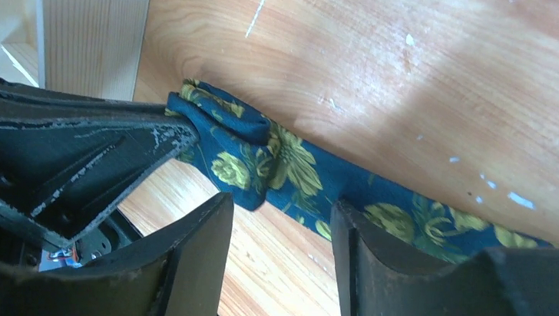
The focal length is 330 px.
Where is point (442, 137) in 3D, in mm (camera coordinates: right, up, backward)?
(62, 8, -122)

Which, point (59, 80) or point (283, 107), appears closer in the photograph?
point (283, 107)

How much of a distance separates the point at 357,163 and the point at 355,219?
4.4cm

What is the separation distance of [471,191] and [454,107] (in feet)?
0.109

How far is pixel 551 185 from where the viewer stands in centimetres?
10.7

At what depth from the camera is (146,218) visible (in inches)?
10.73

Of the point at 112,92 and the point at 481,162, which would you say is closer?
the point at 481,162

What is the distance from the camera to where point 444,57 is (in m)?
0.113

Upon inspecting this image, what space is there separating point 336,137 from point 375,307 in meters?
0.092

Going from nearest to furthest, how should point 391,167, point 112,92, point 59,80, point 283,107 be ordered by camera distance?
point 391,167
point 283,107
point 59,80
point 112,92

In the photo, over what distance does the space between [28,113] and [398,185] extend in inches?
5.98

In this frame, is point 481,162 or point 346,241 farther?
point 481,162

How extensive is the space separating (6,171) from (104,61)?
0.083 meters

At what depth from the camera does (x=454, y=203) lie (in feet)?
0.418

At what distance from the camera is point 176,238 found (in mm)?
93

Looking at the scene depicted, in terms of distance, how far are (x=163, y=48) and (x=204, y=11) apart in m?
0.042

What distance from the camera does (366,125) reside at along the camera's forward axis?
138 millimetres

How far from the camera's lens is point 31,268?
0.143 m

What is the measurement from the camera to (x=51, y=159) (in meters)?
0.145

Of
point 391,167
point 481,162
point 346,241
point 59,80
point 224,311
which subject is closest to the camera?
point 346,241

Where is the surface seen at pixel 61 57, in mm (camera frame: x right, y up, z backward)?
(-112, 51, -173)

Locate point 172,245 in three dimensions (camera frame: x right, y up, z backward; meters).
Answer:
(-0.028, -0.023, -0.088)

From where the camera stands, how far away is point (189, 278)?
0.090 m
